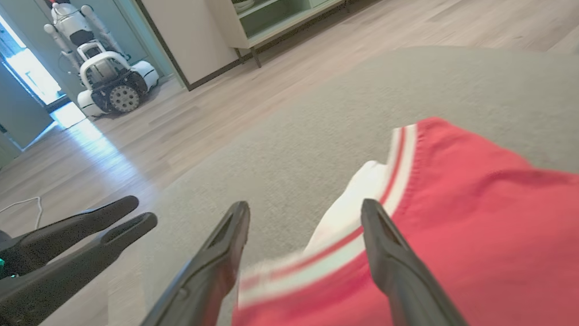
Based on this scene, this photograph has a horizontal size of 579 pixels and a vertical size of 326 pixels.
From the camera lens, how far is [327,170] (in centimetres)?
25.5

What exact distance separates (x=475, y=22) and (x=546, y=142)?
5.042 feet

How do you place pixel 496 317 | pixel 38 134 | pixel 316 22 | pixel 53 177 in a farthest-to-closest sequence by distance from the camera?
1. pixel 38 134
2. pixel 316 22
3. pixel 53 177
4. pixel 496 317

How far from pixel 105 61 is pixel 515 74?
2.901 m

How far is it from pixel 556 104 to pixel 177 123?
1.810 meters

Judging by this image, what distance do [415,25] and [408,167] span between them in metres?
1.766

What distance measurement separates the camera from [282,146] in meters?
0.330

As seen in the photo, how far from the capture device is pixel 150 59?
2.855 metres

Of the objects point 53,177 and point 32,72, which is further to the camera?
point 32,72

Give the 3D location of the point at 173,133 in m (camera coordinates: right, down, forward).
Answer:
(-0.661, -0.165, 1.665)

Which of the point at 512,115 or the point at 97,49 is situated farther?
the point at 97,49

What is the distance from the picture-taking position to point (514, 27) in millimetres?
1192

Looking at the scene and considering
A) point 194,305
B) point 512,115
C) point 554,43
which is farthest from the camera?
point 554,43

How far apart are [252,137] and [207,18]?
2.012 m

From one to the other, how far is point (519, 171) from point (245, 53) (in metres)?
2.354

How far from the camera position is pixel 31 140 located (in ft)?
9.458

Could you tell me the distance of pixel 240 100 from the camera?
5.528 feet

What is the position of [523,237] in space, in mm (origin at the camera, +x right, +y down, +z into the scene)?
(99, 31, 111)

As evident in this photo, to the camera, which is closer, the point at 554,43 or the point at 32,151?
the point at 554,43

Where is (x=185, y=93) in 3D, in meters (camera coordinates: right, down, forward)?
(-0.797, -0.532, 2.263)

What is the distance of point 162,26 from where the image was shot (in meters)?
1.990

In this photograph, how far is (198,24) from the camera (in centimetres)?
207.6

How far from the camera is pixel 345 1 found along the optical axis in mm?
2359
